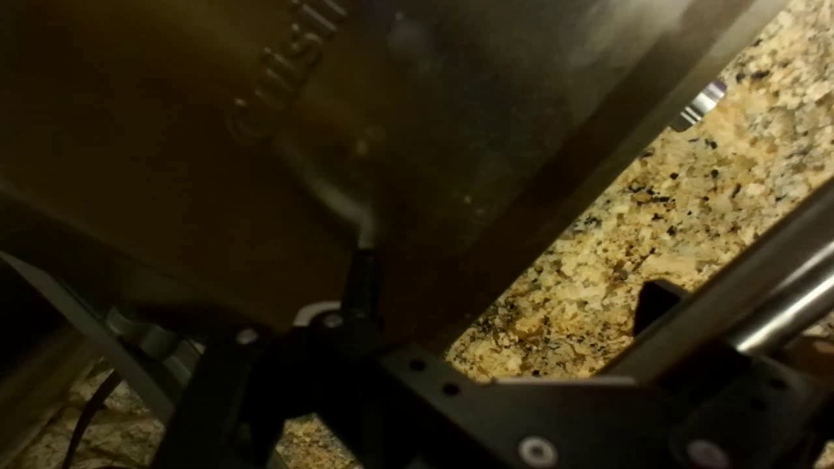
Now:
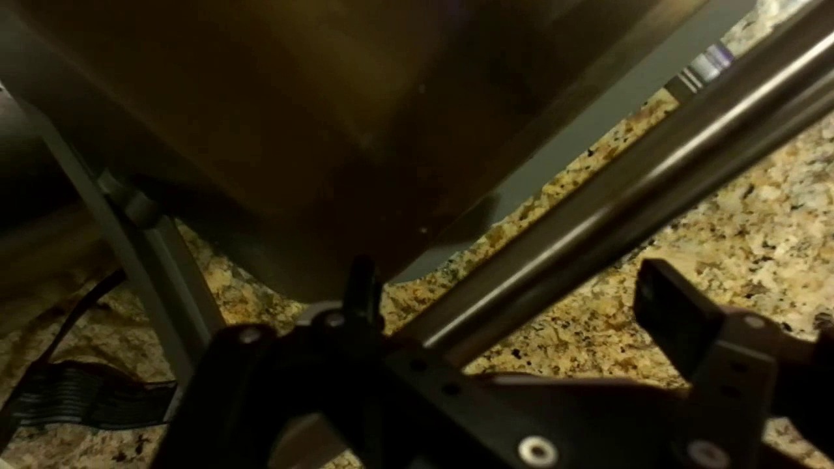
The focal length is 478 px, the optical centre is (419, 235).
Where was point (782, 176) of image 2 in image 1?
[764, 173]
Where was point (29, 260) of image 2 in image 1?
[28, 399]
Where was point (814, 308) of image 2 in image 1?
hidden
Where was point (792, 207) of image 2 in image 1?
[777, 199]
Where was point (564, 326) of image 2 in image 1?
[579, 340]
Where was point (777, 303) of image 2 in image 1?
hidden
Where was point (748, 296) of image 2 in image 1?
hidden
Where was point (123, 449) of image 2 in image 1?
out of view
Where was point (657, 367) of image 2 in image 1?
hidden
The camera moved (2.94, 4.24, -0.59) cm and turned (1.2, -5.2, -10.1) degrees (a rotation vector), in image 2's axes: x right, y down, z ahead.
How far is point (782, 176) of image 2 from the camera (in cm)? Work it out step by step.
Match in image 1: (764, 173)
Lens distortion: small
Without the rotation = (764, 173) rotated by (-1.2, 5.2, 10.1) degrees = (839, 249)
Parallax in y = 249 − 176 = 73 px
Pixels from centre = 249 − 235 = 14 px
Depth = (focal length × move down − pixels from centre × move ahead) / parallax = (478 × 4.24 − 14 × (-0.59)) / 73 = (2026.72 − (-8.26)) / 73 = 2034.98 / 73 = 27.9 cm
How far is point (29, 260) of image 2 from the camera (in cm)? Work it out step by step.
Match in image 1: (28, 399)
Lens distortion: small
Without the rotation = (28, 399) rotated by (-1.2, 5.2, 10.1) degrees = (72, 335)
Parallax in y = 335 − 260 = 75 px
Pixels from centre = 335 − 235 = 100 px
Depth = (focal length × move down − pixels from centre × move ahead) / parallax = (478 × 4.24 − 100 × (-0.59)) / 75 = (2026.72 − (-59)) / 75 = 2085.72 / 75 = 27.8 cm
